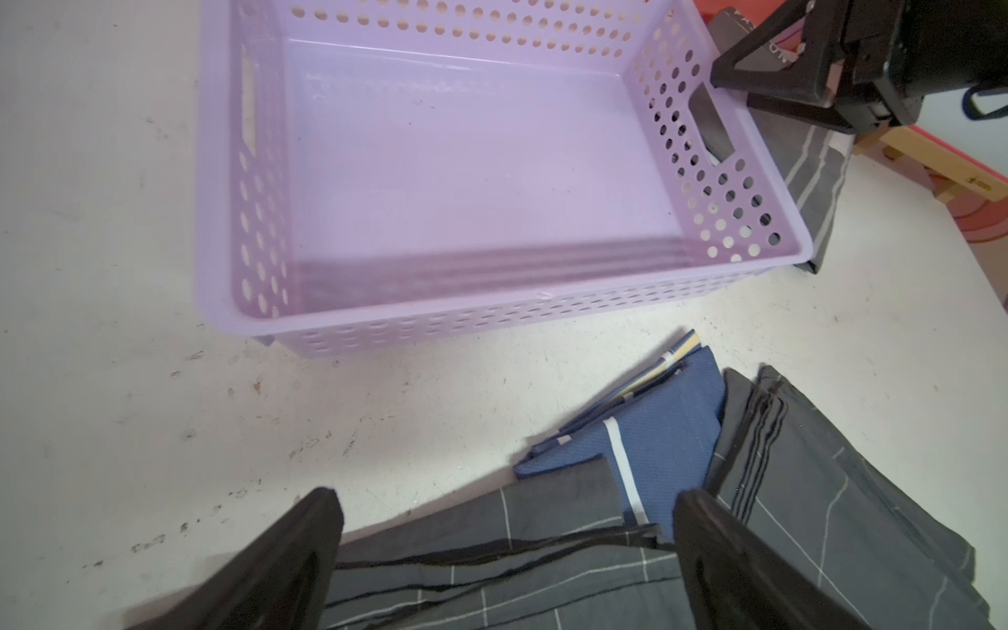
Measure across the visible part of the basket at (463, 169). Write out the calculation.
Actual size ~ 33.9 cm
Opposite edges: (197, 178), (781, 178)
Apparent size = 781 - 197 = 584 px
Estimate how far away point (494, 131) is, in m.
0.296
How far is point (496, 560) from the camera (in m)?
0.186
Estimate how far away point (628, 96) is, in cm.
35.5
